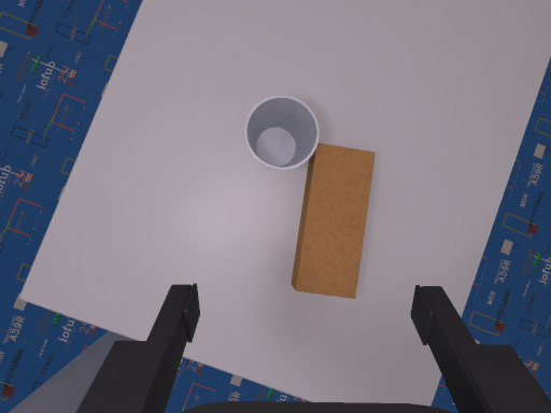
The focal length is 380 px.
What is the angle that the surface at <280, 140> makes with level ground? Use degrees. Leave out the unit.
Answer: 0
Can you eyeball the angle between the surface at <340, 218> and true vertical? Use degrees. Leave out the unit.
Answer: 90
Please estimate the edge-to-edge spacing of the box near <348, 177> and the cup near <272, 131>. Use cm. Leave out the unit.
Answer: 1.1
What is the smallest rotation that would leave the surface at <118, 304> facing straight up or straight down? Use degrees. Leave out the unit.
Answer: 0
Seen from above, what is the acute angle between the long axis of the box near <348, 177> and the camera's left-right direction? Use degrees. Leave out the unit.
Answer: 82
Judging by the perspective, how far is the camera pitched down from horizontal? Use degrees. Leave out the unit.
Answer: 85
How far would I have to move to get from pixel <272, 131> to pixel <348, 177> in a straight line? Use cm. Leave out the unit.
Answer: 12.2
